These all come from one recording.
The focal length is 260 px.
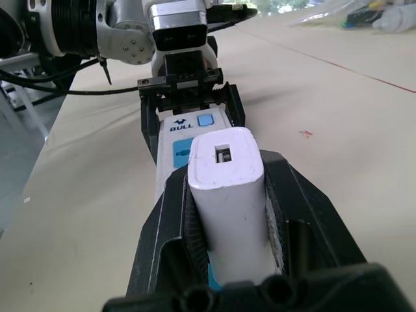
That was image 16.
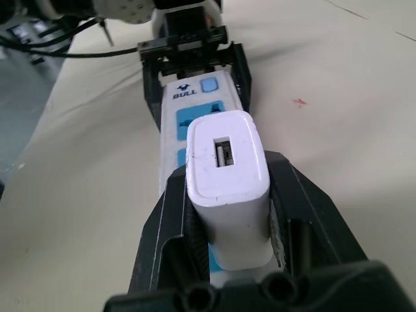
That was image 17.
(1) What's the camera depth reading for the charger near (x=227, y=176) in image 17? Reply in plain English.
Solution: The depth is 7.5 cm.
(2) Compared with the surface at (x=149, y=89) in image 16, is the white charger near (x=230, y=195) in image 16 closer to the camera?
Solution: Yes
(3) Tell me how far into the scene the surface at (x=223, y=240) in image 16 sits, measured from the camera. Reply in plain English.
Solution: It's about 7.8 cm away.
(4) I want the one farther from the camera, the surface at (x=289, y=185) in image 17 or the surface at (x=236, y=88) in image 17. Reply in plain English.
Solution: The surface at (x=236, y=88) in image 17.
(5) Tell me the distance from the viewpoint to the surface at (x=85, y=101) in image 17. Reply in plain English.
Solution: Its depth is about 30.0 cm.
